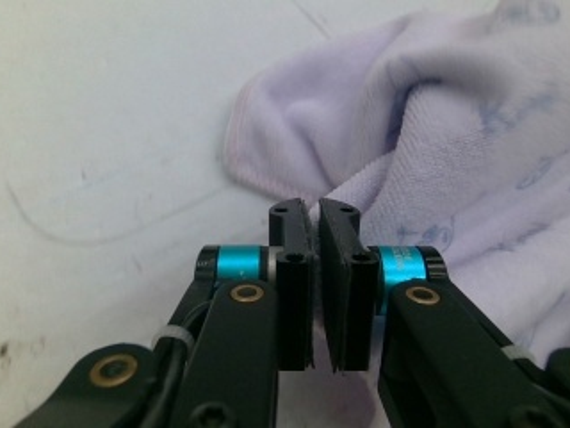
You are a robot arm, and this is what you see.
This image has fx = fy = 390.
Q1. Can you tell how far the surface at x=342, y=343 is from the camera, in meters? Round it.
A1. approximately 0.08 m

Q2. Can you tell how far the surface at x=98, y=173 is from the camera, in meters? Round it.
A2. approximately 0.13 m

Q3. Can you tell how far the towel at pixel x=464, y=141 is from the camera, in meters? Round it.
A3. approximately 0.12 m

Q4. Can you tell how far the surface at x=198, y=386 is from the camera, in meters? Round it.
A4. approximately 0.05 m

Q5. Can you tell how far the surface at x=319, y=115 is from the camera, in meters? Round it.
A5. approximately 0.15 m

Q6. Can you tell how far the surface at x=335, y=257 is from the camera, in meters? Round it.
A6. approximately 0.08 m

